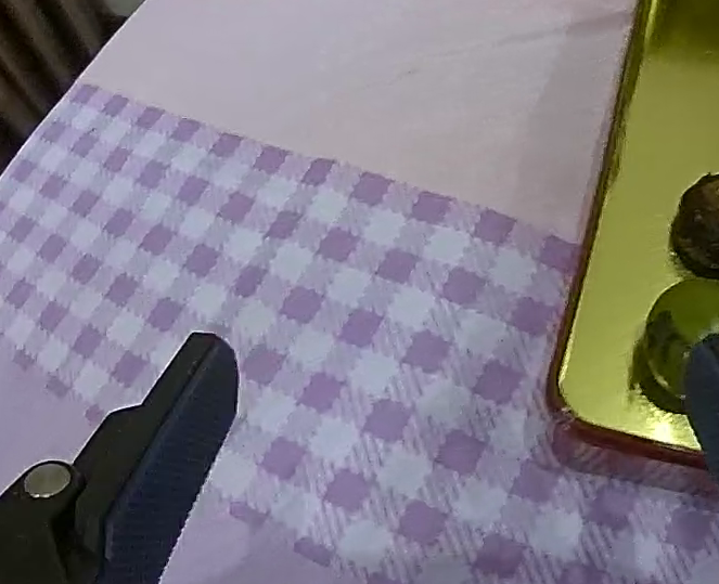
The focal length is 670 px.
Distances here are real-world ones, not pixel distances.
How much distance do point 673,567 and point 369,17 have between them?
10.69 inches

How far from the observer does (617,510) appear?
7.45 inches

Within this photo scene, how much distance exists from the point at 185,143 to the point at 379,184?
98 millimetres

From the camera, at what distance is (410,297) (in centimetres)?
23.5

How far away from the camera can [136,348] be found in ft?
0.831

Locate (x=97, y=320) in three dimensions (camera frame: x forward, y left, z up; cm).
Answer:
(26.3, 10.9, -1.5)

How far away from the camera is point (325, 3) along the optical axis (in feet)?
1.046

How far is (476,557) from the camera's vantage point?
0.193 metres

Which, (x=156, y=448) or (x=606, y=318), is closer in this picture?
(x=156, y=448)

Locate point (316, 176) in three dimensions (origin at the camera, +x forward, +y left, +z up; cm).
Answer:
(26.9, 1.8, 4.7)

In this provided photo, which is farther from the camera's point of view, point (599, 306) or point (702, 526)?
point (599, 306)

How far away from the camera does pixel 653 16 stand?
10.40 inches

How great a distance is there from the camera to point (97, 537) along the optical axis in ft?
0.239

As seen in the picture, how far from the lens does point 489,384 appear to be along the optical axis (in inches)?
8.53

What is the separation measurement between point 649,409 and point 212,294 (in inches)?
6.43

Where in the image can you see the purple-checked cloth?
(291, 293)

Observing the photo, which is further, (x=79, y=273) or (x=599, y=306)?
(x=79, y=273)

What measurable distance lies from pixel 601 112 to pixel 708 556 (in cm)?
17.6
